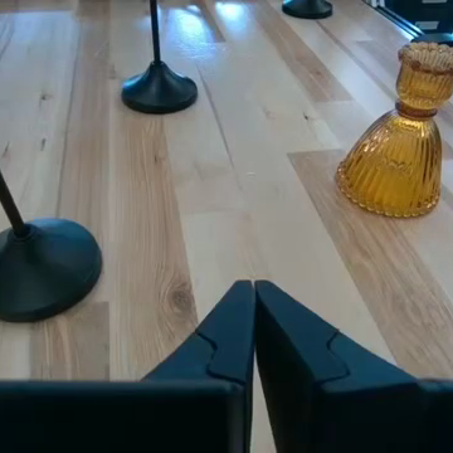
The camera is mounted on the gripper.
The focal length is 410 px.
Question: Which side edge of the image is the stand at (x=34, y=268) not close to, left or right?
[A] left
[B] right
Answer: B

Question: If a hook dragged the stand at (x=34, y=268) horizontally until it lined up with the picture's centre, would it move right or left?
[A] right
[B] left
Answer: A

